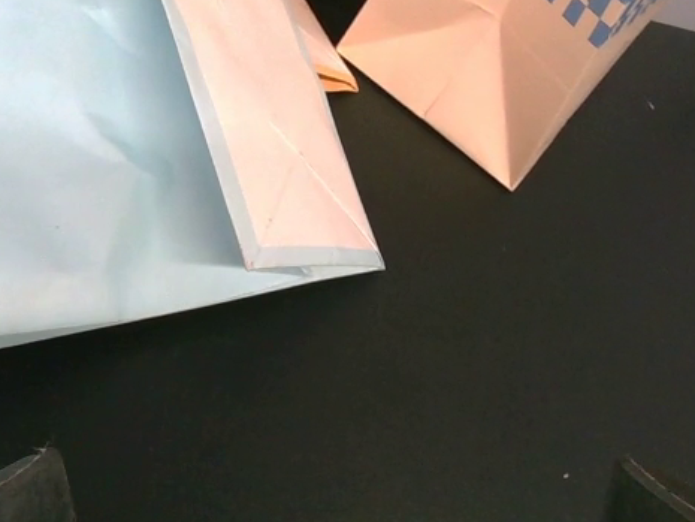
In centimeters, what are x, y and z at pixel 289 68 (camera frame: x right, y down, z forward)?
(-3.0, -9.7, 30.0)

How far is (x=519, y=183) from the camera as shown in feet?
1.275

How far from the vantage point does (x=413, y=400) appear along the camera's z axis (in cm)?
27.0

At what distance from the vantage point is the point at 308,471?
0.762 feet

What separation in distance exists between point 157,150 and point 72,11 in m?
0.070

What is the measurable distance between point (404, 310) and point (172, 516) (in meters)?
0.147

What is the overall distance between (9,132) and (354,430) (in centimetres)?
18.2

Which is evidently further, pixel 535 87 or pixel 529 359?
pixel 535 87

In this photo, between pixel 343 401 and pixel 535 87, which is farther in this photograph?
pixel 535 87

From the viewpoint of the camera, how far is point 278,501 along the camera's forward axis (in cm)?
22.1

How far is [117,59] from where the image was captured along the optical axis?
0.258 m

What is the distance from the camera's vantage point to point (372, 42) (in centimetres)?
38.8

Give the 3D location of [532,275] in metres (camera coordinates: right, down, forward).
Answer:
(0.110, 0.009, 0.349)

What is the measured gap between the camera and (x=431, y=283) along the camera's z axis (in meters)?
0.316

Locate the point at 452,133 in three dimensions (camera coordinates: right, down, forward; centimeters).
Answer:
(6.8, -8.2, 38.8)

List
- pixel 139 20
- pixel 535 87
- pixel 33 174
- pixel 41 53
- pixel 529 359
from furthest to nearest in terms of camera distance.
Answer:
1. pixel 535 87
2. pixel 529 359
3. pixel 139 20
4. pixel 41 53
5. pixel 33 174

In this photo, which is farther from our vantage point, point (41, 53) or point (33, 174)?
point (41, 53)

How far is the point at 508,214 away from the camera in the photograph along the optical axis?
1.225 feet

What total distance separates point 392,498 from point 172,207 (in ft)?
0.504

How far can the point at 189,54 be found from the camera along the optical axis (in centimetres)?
23.7

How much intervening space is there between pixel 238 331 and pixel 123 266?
0.057 m

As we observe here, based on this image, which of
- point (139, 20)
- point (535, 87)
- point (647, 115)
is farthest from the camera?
point (647, 115)

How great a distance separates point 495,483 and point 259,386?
0.116 metres
